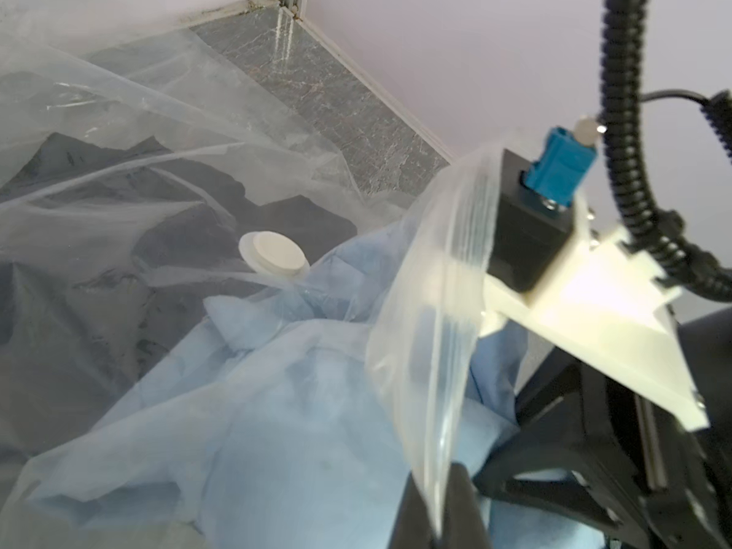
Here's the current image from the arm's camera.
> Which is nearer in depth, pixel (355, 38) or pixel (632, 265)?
Pixel (632, 265)
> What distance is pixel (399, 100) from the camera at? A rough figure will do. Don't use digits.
Twenty-five inches
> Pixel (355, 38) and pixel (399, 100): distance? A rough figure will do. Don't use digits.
Four inches
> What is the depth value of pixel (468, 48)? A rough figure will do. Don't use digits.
Twenty inches
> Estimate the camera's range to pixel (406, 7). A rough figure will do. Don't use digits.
Twenty-one inches
